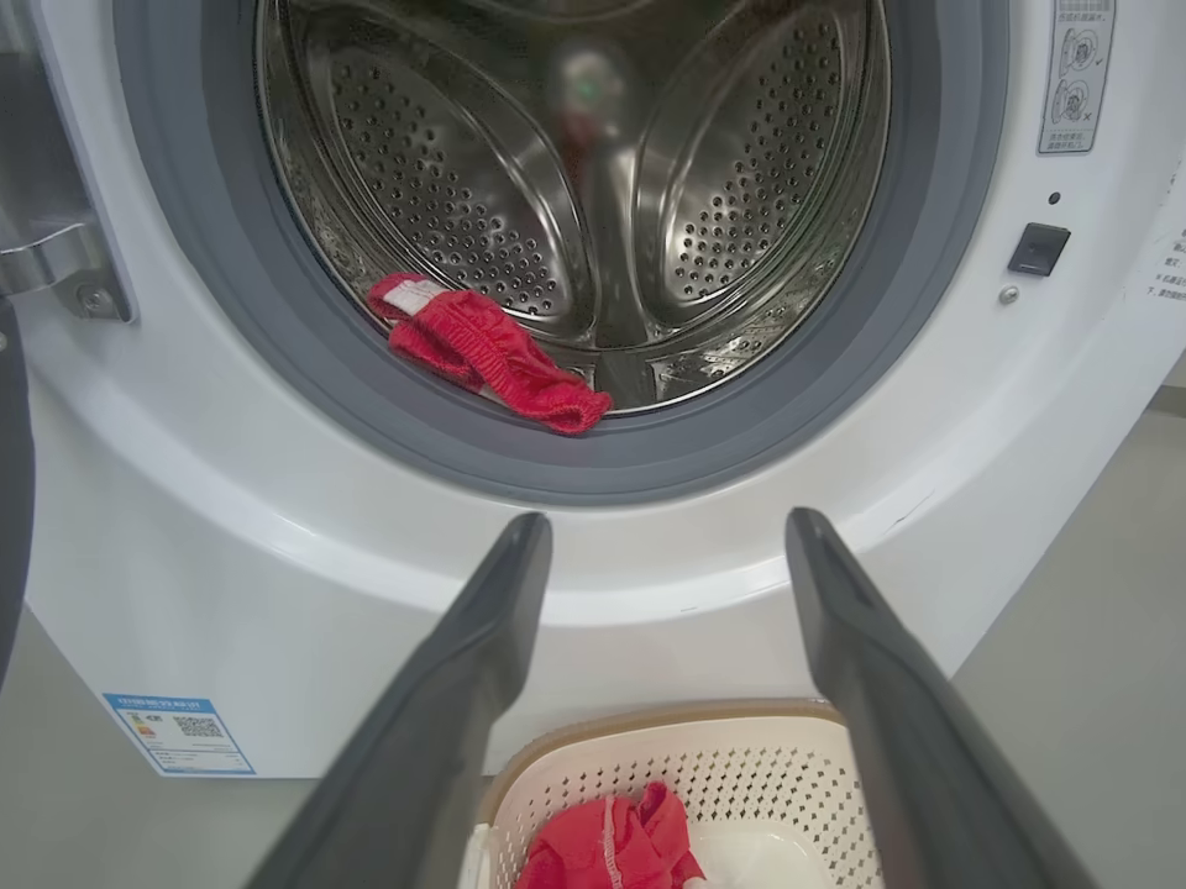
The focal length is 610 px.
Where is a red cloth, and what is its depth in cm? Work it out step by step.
Position in the image: (641, 841)
Edge pixels: (539, 835), (687, 835)
Span in pixels = 687 - 539 = 148 px
Actual span: about 9.6 cm
Depth = focal length * actual span / span in pixels = 610 * 9.6 / 148 = 39.6 cm
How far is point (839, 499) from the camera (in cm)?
33.4
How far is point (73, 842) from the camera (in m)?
0.351
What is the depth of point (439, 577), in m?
0.322
